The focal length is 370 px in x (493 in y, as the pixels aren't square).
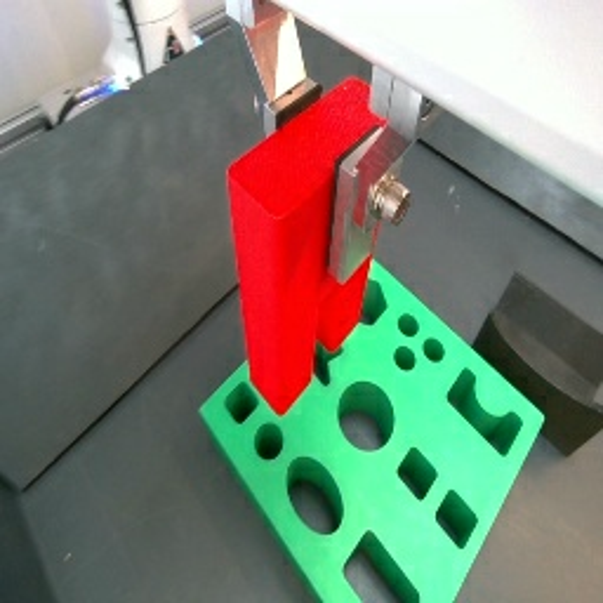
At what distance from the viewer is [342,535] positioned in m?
0.294

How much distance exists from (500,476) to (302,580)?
0.597ft

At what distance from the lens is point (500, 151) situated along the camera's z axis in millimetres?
584

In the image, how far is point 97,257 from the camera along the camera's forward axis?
1.619 feet

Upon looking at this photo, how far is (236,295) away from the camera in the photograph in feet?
1.533

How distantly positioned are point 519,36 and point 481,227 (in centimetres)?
51.5

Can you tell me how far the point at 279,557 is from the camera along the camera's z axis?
331 millimetres

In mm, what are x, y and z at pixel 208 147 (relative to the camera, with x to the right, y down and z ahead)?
(-140, -191, 598)

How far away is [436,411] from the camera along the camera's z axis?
0.342m

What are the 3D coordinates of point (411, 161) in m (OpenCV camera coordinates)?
(0.187, -0.172, 0.590)

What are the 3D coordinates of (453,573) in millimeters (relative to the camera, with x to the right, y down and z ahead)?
(122, 155, 280)

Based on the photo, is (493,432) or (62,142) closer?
(493,432)

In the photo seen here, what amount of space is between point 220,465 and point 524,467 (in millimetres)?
305

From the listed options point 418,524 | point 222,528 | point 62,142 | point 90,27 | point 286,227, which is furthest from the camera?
point 90,27

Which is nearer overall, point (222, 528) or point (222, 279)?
point (222, 528)

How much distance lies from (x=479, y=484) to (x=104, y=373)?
0.389m

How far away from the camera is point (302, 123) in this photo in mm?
133

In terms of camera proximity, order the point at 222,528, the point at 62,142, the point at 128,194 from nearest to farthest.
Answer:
the point at 222,528, the point at 128,194, the point at 62,142

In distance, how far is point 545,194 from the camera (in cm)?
52.7

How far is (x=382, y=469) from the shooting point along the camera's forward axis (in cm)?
31.7

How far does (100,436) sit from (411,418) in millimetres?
316

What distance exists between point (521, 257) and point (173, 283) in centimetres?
46.3

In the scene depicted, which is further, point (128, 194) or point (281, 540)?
point (128, 194)
